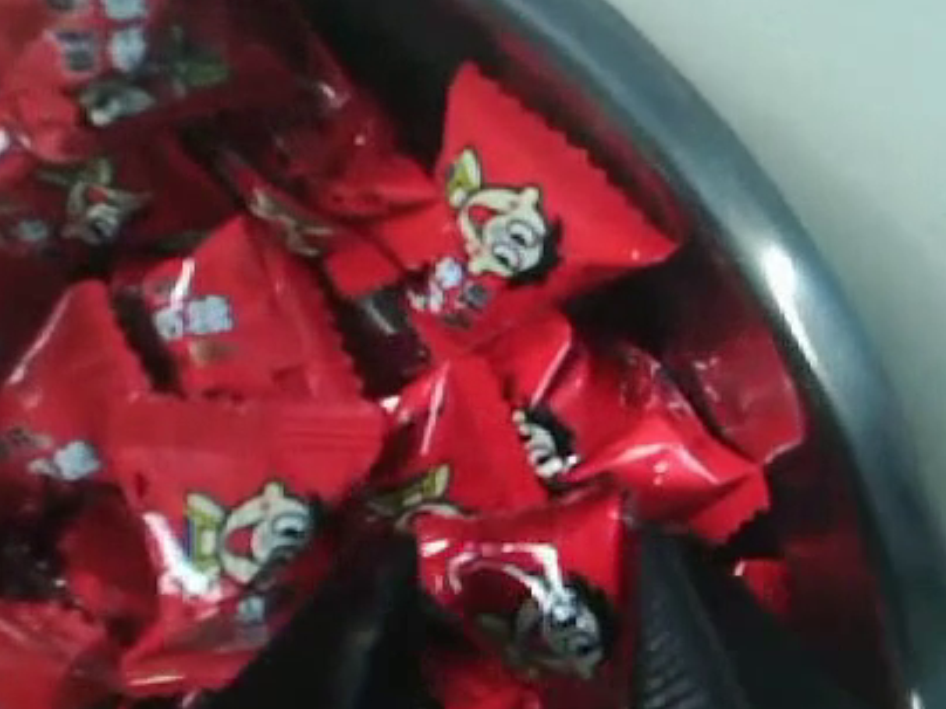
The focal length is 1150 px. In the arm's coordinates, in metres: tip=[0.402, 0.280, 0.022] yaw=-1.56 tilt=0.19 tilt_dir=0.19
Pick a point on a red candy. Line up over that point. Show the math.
Red candy: at (542, 221)
Going straight down, the gripper lands at: (529, 596)
Gap right in the picture ≈ 0.000 m
Gap up in the picture ≈ 0.039 m
Picture right, in the arm's axes = (cos(yaw), sin(yaw)) = (cos(-1.56), sin(-1.56)) = (0.011, -1.000)
Picture up, in the arm's axes = (-sin(yaw), cos(yaw)) = (1.000, 0.011)
Move = gap right × picture right + gap up × picture up = 0.000 × (0.011, -1.000) + 0.039 × (1.000, 0.011) = (0.039, 0.000) m
Goal = tip + move = (0.402, 0.280) + (0.039, 0.000) = (0.441, 0.280) m
Length of the move = √(0.039² + 0.000²) = 0.039 m
Already lined up (within 0.02 m)? 0.039 ≥ 0.02, so no
